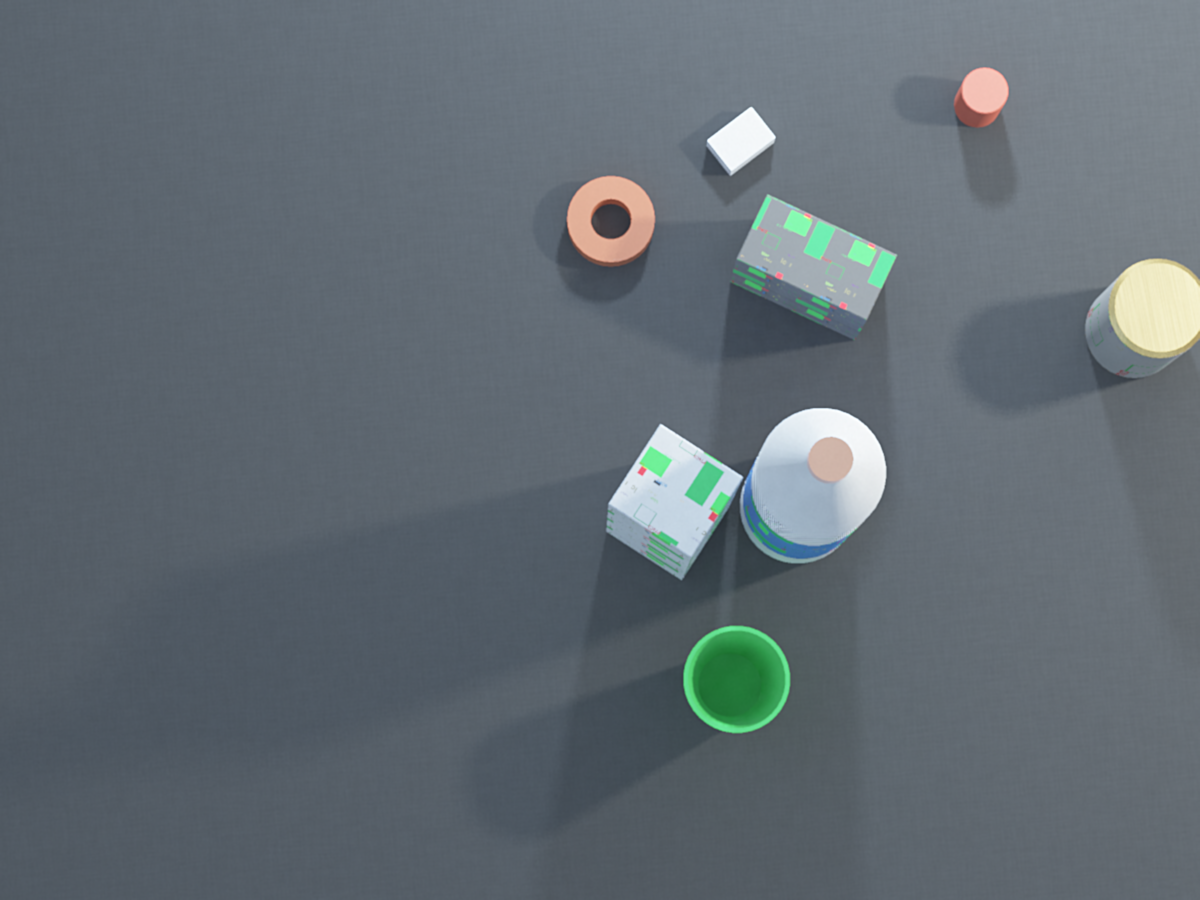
Checking: how far is the block located at 740,141 from my camera right now?
Options: 2.26 meters | 0.52 meters | 1.39 meters | 0.85 meters
Answer:
2.26 meters
Work out how far the surface at 739,459 is from the camera's viewpoint.
Options: 1.12 meters | 1.59 meters | 2.24 meters
Answer:
2.24 meters
From this vantage point, how far off is the cup located at 736,679?
Options: 2.22 meters | 0.40 meters | 0.71 meters | 1.25 meters
Answer:
2.22 meters
So how far is the block located at 740,141 from the bottle located at 812,485?
Options: 0.61 meters | 1.44 meters | 0.40 meters | 0.94 meters
Answer:
0.40 meters
Report the point-to-point distance between the cup located at 736,679 and the surface at 662,437.
Options: 0.27 meters | 0.41 meters | 0.17 meters
Answer:
0.27 meters
Distance from the surface at 529,720 to the surface at 739,459?
Options: 0.49 meters | 0.26 meters
Answer:
0.26 meters
Estimate how far the surface at 1065,278 lies from the surface at 861,247 in the physical scene.
Options: 0.19 meters | 0.28 meters
Answer:
0.19 meters
